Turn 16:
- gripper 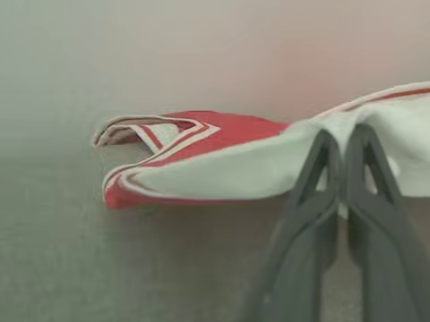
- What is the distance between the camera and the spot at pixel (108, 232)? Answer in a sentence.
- The spot at pixel (108, 232) has a depth from the camera of 23.5 cm.
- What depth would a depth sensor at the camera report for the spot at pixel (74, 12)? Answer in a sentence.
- By my estimate, the spot at pixel (74, 12) is 38.9 cm from the camera.
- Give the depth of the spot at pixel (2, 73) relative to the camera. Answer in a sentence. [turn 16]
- In camera coordinates, the spot at pixel (2, 73) has a depth of 40.8 cm.
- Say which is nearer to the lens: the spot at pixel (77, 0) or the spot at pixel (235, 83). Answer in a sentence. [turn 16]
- Comparing how far the spot at pixel (77, 0) and the spot at pixel (235, 83) are from the camera, the nearer is the spot at pixel (77, 0).
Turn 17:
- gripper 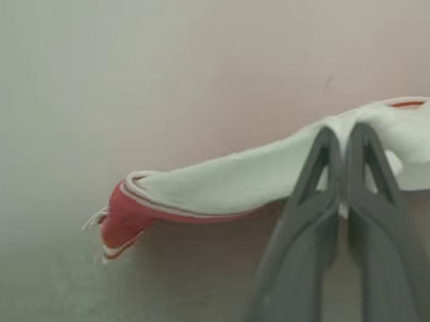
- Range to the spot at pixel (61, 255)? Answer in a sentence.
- The camera depth at the spot at pixel (61, 255) is 28.2 cm.
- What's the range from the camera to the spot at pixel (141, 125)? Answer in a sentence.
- The distance between the lens and the spot at pixel (141, 125) is 40.1 cm.
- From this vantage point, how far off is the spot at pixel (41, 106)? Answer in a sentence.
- The range from the camera to the spot at pixel (41, 106) is 37.0 cm.
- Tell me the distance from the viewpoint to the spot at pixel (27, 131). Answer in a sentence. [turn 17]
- From where the picture was taken, the spot at pixel (27, 131) is about 37.4 cm away.
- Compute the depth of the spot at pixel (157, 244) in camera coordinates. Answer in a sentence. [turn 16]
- In camera coordinates, the spot at pixel (157, 244) has a depth of 22.7 cm.
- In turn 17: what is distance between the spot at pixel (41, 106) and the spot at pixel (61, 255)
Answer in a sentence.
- The actual distance between the spot at pixel (41, 106) and the spot at pixel (61, 255) is close to 13.6 cm.
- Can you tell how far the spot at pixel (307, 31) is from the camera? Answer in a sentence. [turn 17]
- The z-distance from the camera to the spot at pixel (307, 31) is 41.2 cm.
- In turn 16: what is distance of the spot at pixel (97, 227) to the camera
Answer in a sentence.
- The range from the camera to the spot at pixel (97, 227) is 23.8 cm.
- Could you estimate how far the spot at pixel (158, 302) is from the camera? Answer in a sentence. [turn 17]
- Seen from the camera, the spot at pixel (158, 302) lies at a depth of 23.6 cm.
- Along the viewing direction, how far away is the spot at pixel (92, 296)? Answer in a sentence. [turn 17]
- The spot at pixel (92, 296) is at a depth of 24.8 cm.
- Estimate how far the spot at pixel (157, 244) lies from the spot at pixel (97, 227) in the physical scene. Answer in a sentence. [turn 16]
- The estimated distance from the spot at pixel (157, 244) to the spot at pixel (97, 227) is 3.2 cm.
